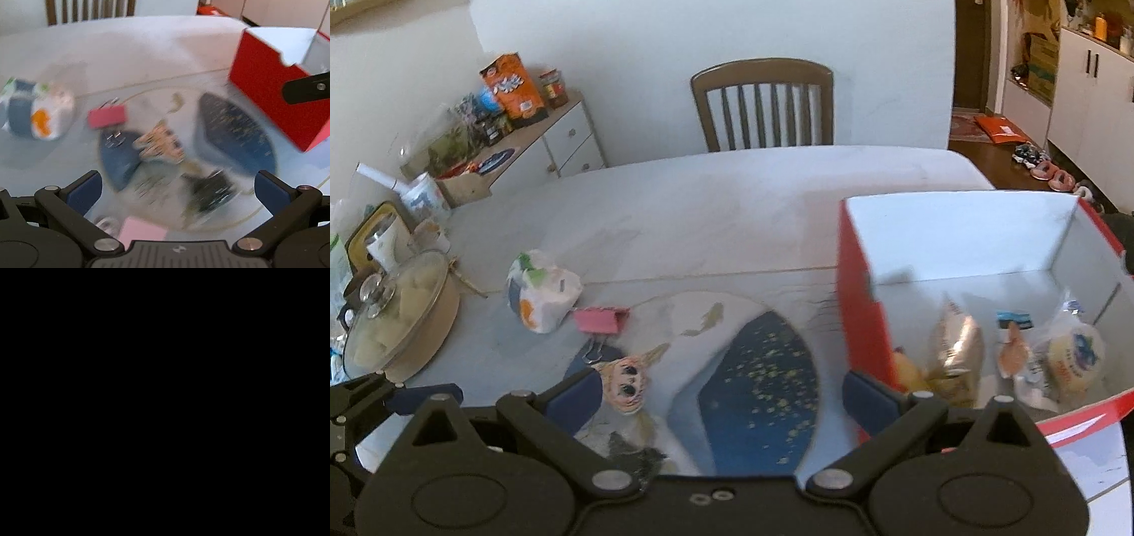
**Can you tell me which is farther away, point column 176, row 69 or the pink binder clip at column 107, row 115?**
point column 176, row 69

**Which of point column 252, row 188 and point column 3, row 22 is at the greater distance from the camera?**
Point column 3, row 22, by depth.

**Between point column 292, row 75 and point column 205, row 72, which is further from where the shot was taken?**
Farther: point column 205, row 72

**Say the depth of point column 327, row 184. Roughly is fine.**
Roughly 304 mm from the viewpoint.

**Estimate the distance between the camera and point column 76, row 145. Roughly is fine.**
308 mm, roughly.

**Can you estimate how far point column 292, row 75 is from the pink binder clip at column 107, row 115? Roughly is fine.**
My estimate is 277 mm.

